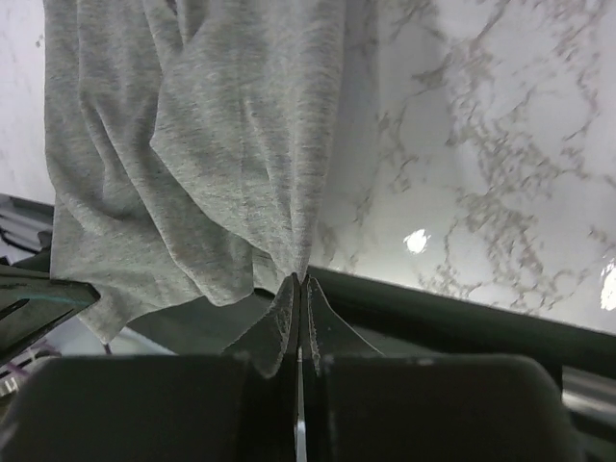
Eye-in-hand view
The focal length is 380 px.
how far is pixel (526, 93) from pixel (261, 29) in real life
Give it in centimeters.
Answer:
About 12.3 centimetres
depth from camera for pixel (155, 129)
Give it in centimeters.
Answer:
About 20.5 centimetres
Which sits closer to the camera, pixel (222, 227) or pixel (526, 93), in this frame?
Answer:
Pixel (526, 93)
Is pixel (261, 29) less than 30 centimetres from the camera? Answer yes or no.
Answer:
Yes
